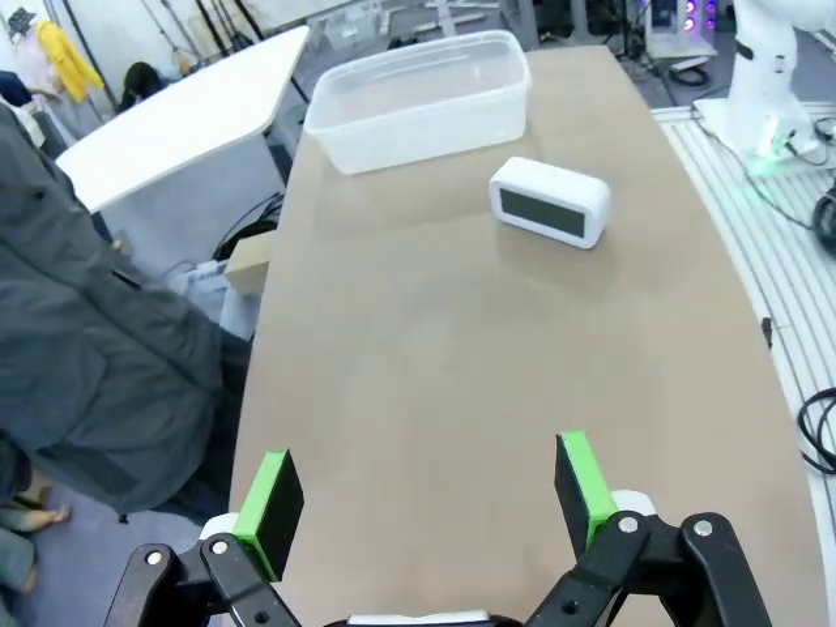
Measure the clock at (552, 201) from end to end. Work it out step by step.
Real span: about 14.2 cm
Opposite edges: (489, 182), (607, 218)
Span in the image = sqrt((607 - 489)^2 + (218 - 182)^2) = 123 px
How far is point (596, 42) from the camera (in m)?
2.134
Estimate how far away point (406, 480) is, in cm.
44.4
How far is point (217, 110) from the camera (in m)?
1.037
